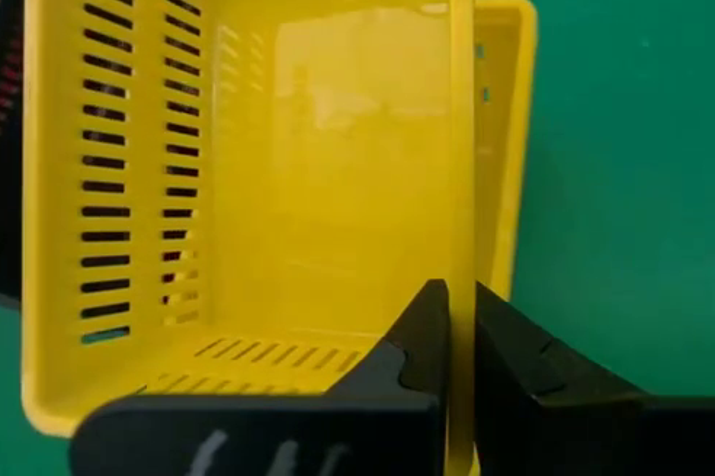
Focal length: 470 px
I need to center on the top yellow basket at (244, 171). Shift left or right?

left

how far ahead along the gripper direction is the top yellow basket at (244, 171)
Use inches.

2.3 inches

